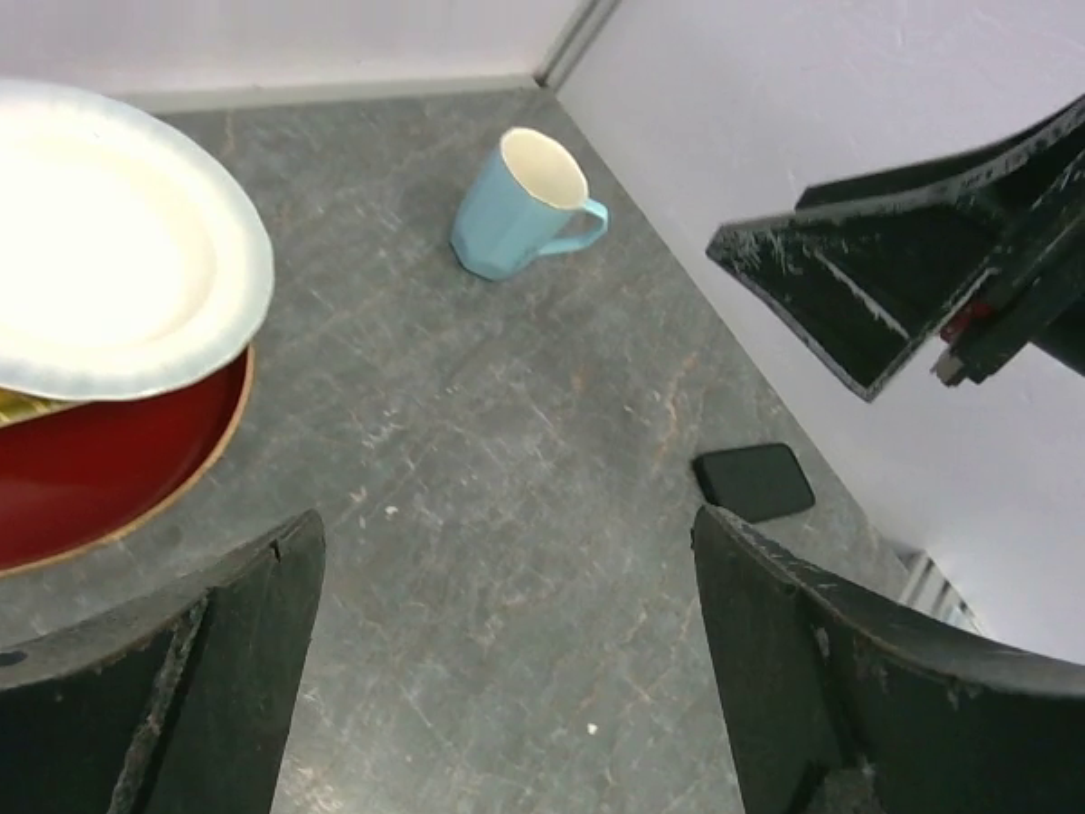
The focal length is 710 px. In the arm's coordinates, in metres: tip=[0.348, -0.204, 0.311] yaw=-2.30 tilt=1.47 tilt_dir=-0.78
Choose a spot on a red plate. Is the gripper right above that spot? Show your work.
Red plate: pixel (29, 492)
Where the gripper would land: (240, 746)
Error right in the image ≈ -0.133 m
Error up in the image ≈ 0.111 m
Image right, in the arm's axes = (cos(yaw), sin(yaw)) = (cos(-2.30), sin(-2.30)) = (-0.666, -0.746)
Image up, in the arm's axes = (-sin(yaw), cos(yaw)) = (0.746, -0.666)
Move = error right * image right + error up * image up = -0.133 * (-0.666, -0.746) + 0.111 * (0.746, -0.666) = (0.171, 0.025) m
Target = tip + move = (0.348, -0.204) + (0.171, 0.025) = (0.519, -0.179) m
Distance to move = sqrt(0.171^2 + 0.025^2) = 0.173 m
Lined up (within 0.02 m)? 0.173 >= 0.02, so no
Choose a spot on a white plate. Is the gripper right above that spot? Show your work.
White plate: pixel (102, 257)
Where the gripper would land: (240, 746)
Error right in the image ≈ -0.139 m
Error up in the image ≈ 0.247 m
Image right, in the arm's axes = (cos(yaw), sin(yaw)) = (cos(-2.30), sin(-2.30)) = (-0.666, -0.746)
Image up, in the arm's axes = (-sin(yaw), cos(yaw)) = (0.746, -0.666)
Move = error right * image right + error up * image up = -0.139 * (-0.666, -0.746) + 0.247 * (0.746, -0.666) = (0.277, -0.061) m
Target = tip + move = (0.348, -0.204) + (0.277, -0.061) = (0.625, -0.265) m
Distance to move = sqrt(0.277^2 + (-0.061)^2) = 0.284 m
Lined up (within 0.02 m)? 0.284 >= 0.02, so no
